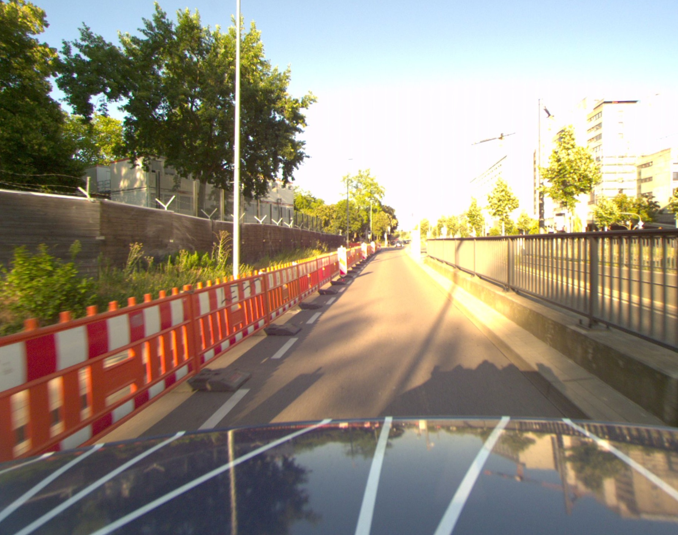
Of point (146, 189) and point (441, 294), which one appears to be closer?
point (441, 294)

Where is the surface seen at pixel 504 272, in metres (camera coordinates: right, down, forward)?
(3.01, 0.10, 5.85)

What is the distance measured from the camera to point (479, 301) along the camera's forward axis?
22.7 ft

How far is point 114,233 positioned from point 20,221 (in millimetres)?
1656

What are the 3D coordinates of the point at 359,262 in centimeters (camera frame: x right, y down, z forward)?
(161, -34, 2326)

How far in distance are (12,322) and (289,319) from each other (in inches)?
164

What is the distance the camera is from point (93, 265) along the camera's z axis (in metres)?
7.55

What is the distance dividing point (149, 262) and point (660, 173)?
97.8m

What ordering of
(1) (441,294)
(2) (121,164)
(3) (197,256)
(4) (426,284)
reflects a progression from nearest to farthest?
(1) (441,294) < (3) (197,256) < (4) (426,284) < (2) (121,164)

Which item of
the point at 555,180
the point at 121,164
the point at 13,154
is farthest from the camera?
the point at 121,164

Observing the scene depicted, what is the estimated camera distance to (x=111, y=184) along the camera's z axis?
34225mm

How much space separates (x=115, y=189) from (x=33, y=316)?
32978mm

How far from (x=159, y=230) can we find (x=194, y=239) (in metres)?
1.77

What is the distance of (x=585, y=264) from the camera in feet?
10.7

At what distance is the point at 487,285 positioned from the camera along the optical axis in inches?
289

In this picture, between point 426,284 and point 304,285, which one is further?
point 426,284

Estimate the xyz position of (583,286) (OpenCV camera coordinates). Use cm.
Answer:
(255, 20, 326)

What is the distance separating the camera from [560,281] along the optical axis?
3789 mm

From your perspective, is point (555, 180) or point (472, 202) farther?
point (472, 202)

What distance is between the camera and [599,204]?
108 feet

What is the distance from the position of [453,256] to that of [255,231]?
992cm

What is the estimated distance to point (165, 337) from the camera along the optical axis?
3770mm

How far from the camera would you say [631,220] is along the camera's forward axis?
184ft
